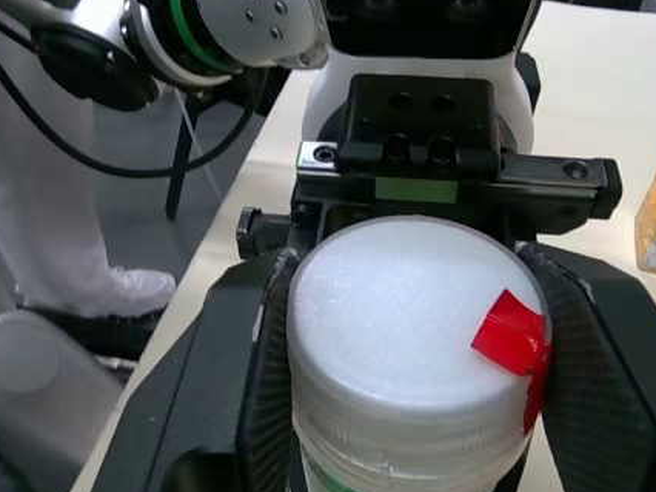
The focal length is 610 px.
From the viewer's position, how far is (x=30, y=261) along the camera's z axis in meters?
0.937

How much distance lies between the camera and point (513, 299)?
8.2 cm

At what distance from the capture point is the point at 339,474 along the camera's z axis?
0.308 ft

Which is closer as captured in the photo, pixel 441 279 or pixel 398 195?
pixel 441 279

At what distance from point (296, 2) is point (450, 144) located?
0.129 meters

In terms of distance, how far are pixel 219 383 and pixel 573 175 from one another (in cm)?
9.1

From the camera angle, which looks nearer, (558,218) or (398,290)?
(398,290)

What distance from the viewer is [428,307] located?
3.31 inches

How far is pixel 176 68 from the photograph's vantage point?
0.280 meters

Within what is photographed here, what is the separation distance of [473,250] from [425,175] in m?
0.035

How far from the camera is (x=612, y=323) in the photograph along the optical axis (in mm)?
69

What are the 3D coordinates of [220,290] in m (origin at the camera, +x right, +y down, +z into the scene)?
(-0.014, 0.006, 0.080)

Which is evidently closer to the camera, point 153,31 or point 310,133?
point 310,133

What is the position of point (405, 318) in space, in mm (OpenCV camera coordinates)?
(11, 10, 83)

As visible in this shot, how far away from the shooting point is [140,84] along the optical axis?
0.971 ft

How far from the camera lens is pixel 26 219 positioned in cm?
89.1

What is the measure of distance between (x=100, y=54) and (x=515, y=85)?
0.213 metres

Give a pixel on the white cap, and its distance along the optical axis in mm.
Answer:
(405,306), 85 mm
